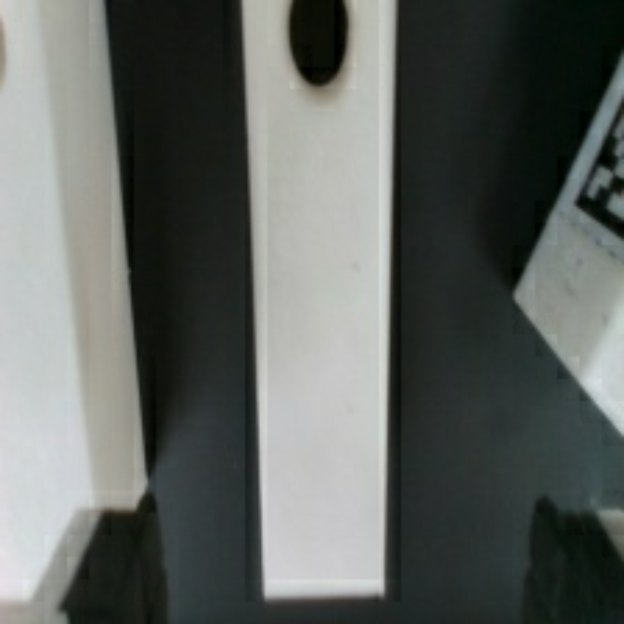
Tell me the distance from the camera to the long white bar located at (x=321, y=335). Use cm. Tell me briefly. Its depth is about 10.1 cm.
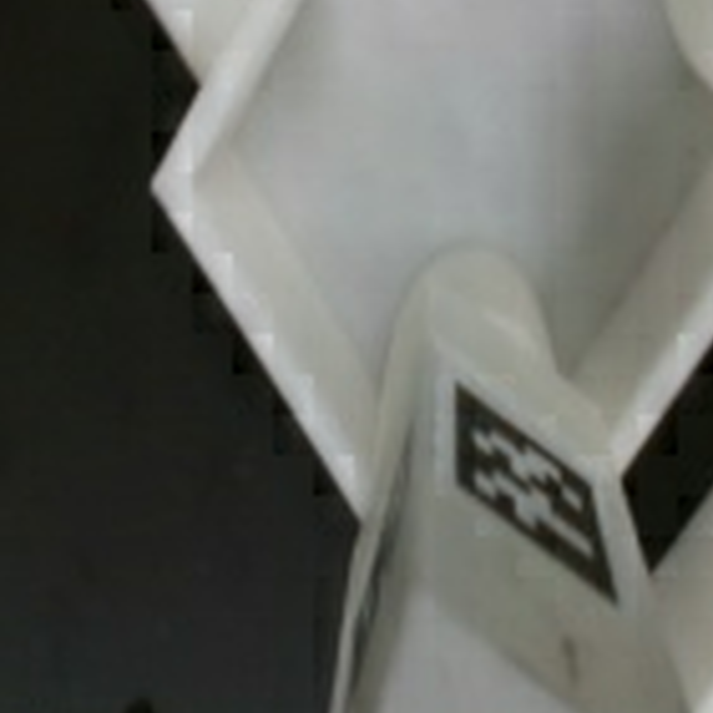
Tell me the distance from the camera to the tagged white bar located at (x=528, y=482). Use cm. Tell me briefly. Its depth is about 9.4 cm.
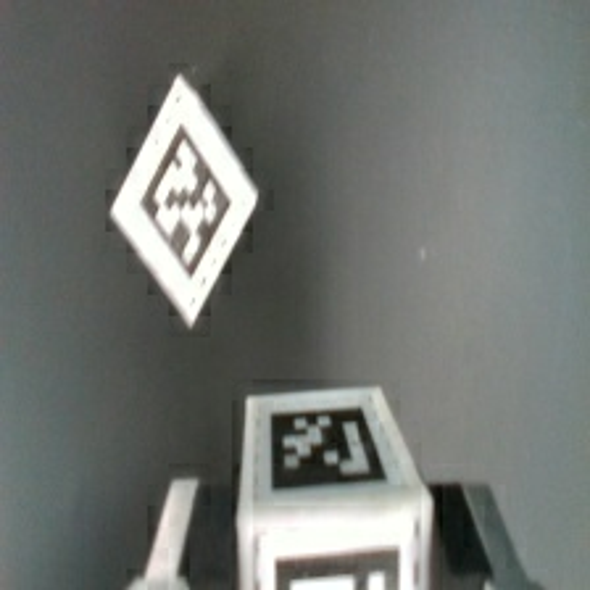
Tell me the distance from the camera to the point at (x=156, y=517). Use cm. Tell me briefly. Its depth is about 17.3 cm.
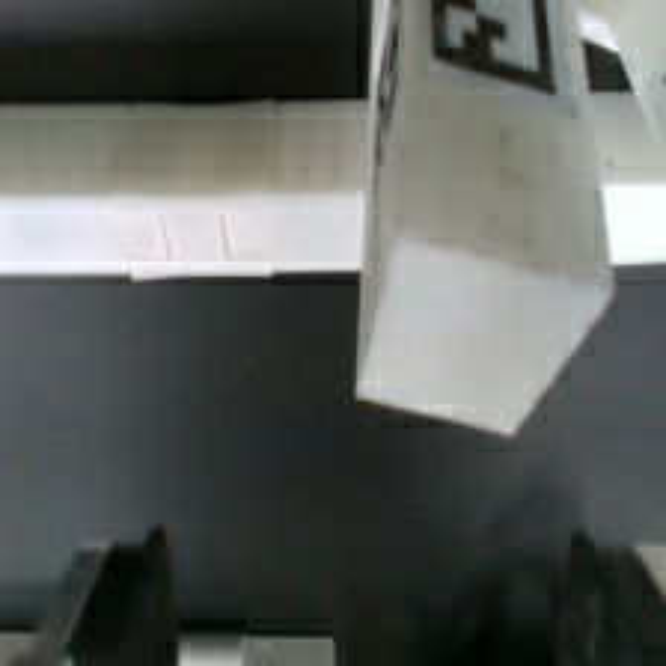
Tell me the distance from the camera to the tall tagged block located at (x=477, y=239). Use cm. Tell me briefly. Its depth is about 6.2 cm.
